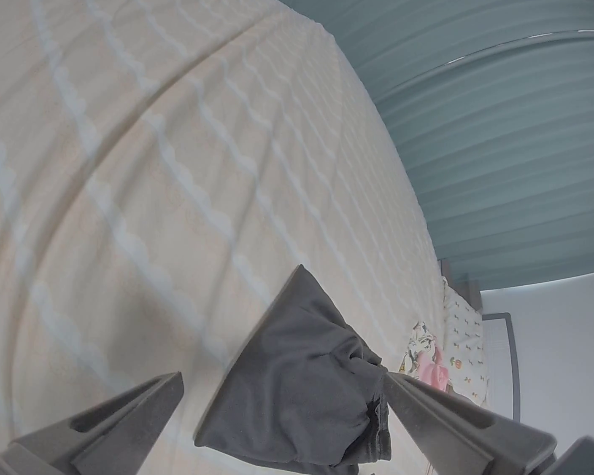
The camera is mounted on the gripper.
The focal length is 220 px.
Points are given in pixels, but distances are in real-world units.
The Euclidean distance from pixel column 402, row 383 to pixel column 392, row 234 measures 581 mm.
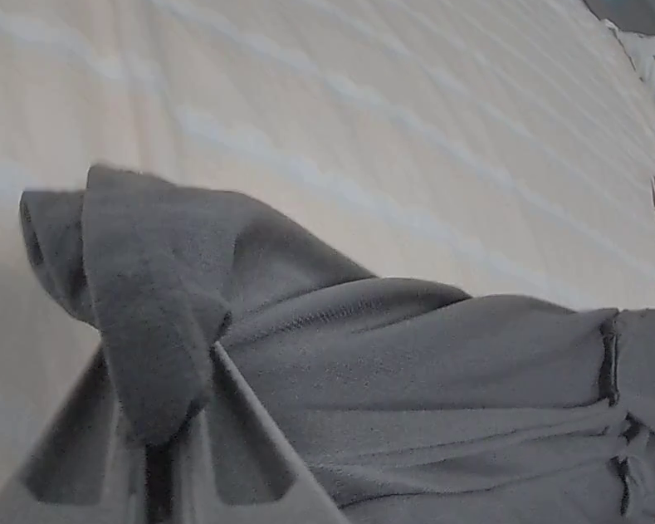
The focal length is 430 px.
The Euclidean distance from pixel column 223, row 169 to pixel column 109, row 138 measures 52 mm.
